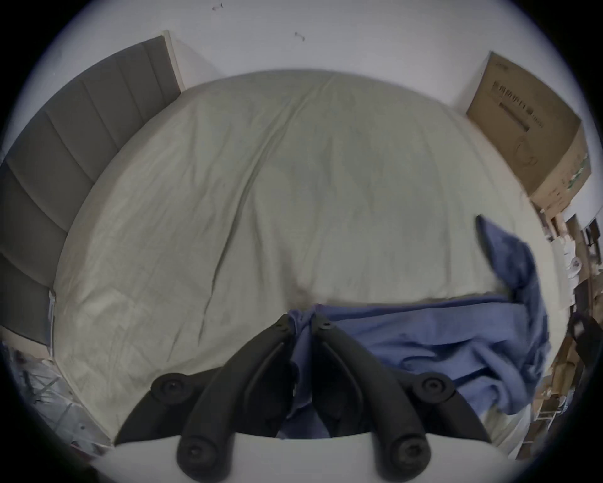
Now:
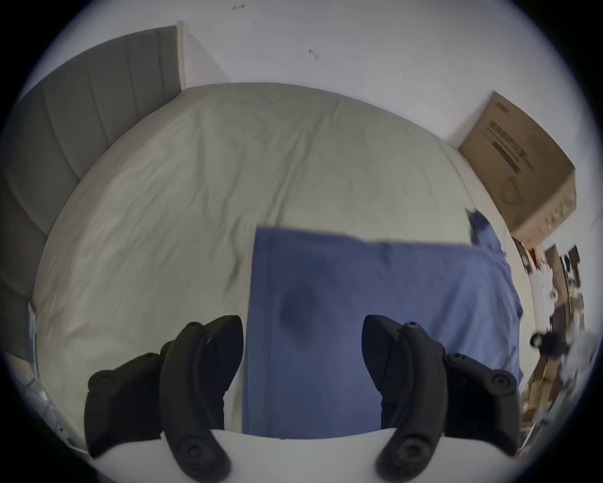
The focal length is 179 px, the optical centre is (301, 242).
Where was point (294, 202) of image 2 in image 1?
[270, 160]
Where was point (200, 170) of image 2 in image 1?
[192, 150]
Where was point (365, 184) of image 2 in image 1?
[347, 138]
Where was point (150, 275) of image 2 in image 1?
[145, 236]
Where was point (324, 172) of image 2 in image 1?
[304, 133]
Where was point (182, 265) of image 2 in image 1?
[170, 223]
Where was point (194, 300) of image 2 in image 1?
[175, 250]
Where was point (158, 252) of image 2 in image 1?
[153, 217]
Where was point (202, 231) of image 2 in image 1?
[188, 195]
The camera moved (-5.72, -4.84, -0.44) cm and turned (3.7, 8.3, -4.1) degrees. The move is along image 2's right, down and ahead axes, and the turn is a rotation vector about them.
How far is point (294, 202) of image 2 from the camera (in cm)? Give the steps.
Match in image 1: (270, 160)
Lens distortion: too large to triangulate
Estimated depth ~ 22.5 cm
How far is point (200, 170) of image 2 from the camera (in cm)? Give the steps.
Match in image 1: (192, 150)
Lens distortion: too large to triangulate
Estimated depth ~ 22.9 cm
